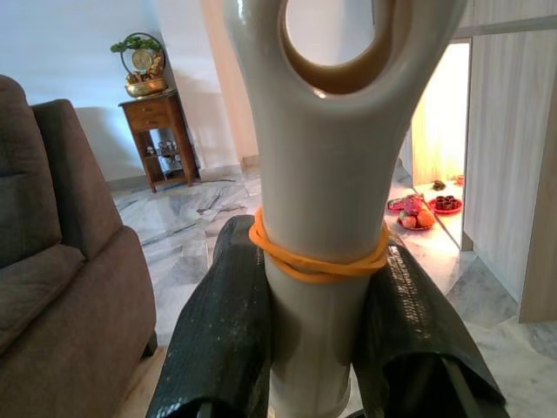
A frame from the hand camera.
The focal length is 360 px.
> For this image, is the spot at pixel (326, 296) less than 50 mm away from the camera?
no
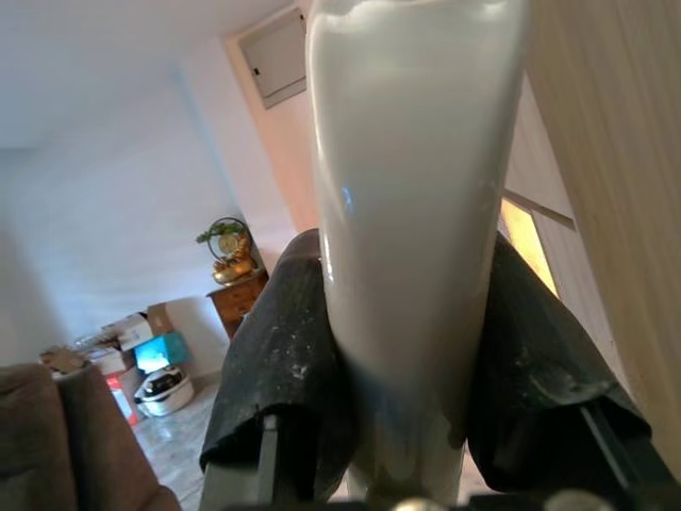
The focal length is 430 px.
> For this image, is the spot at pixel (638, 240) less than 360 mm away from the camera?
no
